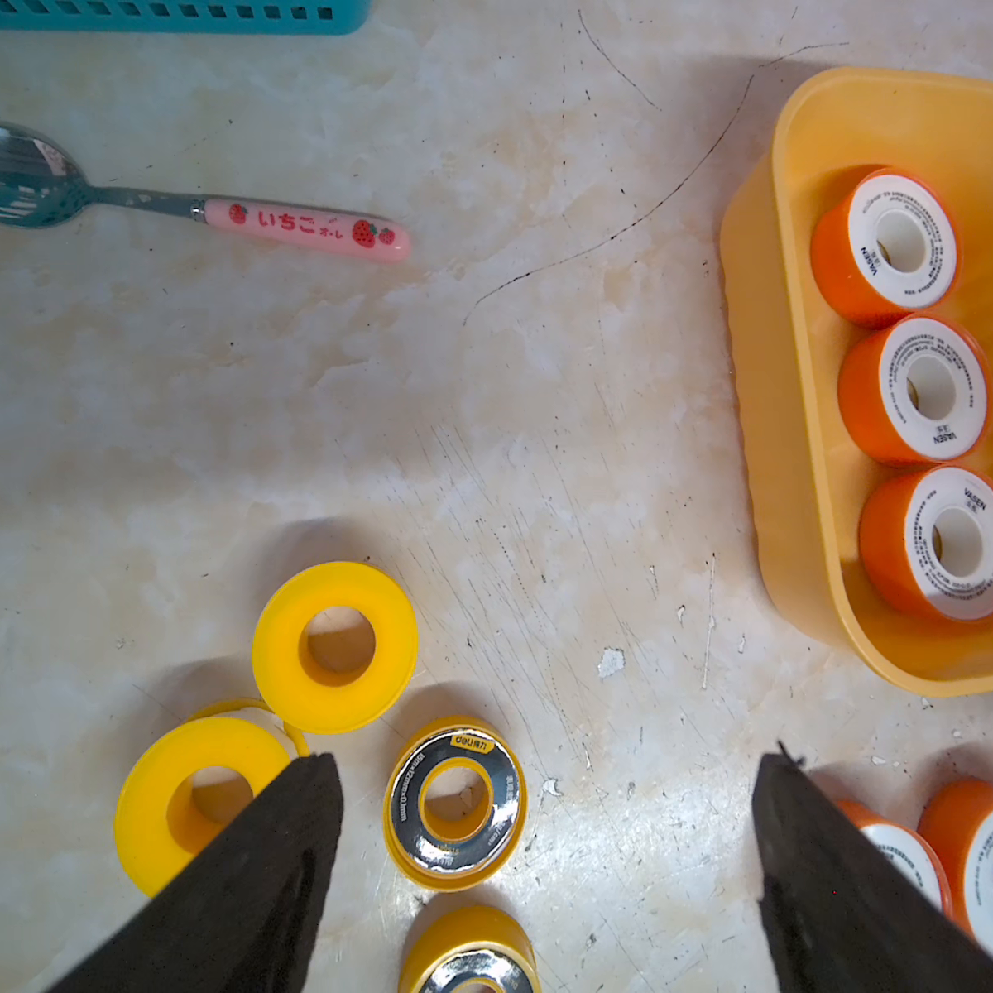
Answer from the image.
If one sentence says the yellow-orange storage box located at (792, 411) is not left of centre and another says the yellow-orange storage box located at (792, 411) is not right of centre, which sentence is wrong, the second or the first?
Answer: the second
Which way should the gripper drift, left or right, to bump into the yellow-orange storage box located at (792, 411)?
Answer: right
